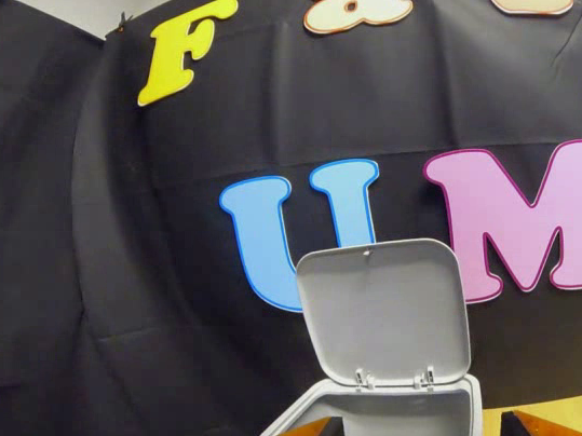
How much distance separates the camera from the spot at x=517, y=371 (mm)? 522 mm
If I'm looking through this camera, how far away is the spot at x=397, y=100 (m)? 0.585 m
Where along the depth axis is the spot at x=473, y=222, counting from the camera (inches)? 21.2 in
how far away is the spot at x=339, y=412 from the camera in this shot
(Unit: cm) 40.0 cm
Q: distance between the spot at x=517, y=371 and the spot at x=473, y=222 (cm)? 37.7 cm
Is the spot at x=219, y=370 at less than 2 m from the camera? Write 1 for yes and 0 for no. 1
